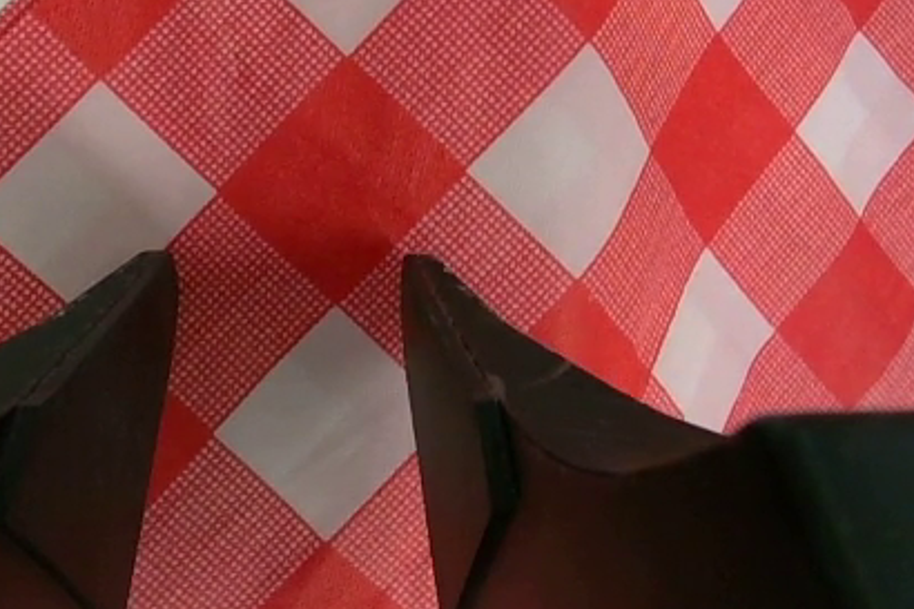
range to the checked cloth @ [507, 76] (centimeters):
15.5
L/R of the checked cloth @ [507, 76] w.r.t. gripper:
right
